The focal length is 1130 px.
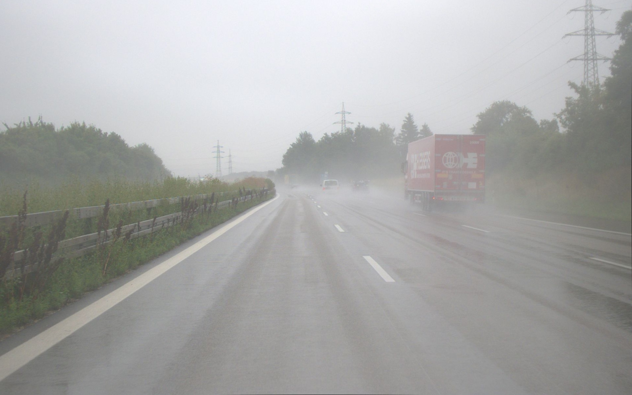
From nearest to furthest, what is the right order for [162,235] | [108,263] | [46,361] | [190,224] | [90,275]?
1. [46,361]
2. [90,275]
3. [108,263]
4. [162,235]
5. [190,224]

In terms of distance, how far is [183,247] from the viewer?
25.9 metres

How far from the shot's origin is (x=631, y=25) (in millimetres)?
65422

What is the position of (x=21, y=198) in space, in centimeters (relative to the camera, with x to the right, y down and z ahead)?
(-409, 7, 1576)

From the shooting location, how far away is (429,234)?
56484 mm

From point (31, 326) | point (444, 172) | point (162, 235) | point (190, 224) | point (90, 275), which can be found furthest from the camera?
point (444, 172)

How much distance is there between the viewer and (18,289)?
12.2 metres

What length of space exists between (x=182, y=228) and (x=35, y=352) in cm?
1874

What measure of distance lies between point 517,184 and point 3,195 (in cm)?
4319

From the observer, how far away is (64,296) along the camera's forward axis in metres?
13.7

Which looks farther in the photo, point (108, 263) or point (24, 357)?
point (108, 263)

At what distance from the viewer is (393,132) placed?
56541 mm

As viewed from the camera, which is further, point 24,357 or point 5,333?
point 5,333

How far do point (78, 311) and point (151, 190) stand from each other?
1470cm

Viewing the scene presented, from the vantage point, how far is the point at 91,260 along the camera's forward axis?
17286mm

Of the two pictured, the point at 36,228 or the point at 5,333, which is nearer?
the point at 5,333

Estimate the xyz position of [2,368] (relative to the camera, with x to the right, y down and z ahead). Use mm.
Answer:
(-2551, 1423, 9237)

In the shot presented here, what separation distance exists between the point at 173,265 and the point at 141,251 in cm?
64

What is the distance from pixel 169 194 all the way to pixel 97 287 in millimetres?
15885

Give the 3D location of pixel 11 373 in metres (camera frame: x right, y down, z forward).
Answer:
(-2.41, 1.42, 8.97)

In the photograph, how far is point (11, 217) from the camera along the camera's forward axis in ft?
48.7

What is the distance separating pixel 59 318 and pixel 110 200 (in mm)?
8679

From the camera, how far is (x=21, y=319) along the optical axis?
37.9ft
